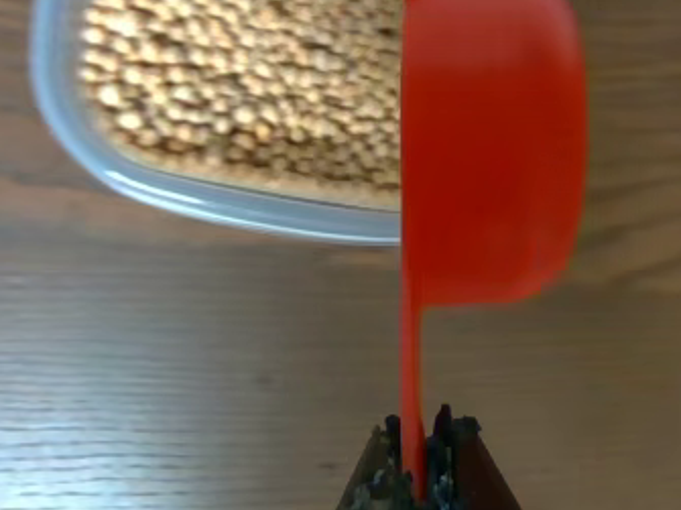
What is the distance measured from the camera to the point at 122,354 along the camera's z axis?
277 mm

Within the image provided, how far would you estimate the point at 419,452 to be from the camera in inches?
3.43

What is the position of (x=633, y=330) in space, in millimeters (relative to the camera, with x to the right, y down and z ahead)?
(151, 39, 326)

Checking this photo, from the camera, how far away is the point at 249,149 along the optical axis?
0.765 feet

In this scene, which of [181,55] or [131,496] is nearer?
[181,55]

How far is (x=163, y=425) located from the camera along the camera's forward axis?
0.930 feet

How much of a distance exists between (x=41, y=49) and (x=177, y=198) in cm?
5.5

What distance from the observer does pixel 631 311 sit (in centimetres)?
32.5

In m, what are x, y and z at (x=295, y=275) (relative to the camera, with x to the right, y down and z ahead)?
(-0.018, 0.009, 0.288)

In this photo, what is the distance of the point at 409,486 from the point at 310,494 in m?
0.234

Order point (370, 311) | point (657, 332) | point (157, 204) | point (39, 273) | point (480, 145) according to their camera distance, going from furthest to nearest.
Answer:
point (657, 332) → point (370, 311) → point (39, 273) → point (157, 204) → point (480, 145)

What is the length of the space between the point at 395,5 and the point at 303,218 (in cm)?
8.8

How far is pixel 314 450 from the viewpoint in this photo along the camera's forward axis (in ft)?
0.977

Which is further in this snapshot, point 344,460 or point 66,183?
point 344,460

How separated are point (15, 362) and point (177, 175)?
0.116m

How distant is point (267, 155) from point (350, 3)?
0.205ft

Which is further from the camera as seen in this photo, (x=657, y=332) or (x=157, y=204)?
(x=657, y=332)

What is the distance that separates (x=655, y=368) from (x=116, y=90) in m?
0.285

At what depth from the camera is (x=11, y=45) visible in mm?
256

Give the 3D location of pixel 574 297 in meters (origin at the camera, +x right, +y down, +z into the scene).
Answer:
(0.116, 0.021, 0.317)

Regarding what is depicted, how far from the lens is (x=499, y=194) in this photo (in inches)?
3.61

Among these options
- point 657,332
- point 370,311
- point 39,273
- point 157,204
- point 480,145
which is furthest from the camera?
point 657,332

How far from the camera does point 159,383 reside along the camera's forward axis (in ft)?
0.923
